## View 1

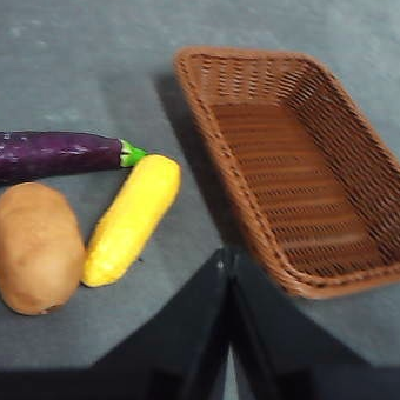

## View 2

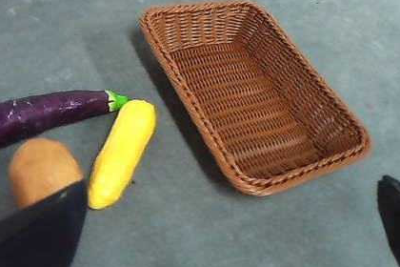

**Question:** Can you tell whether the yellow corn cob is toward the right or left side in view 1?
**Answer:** left

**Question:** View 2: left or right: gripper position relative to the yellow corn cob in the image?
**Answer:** right

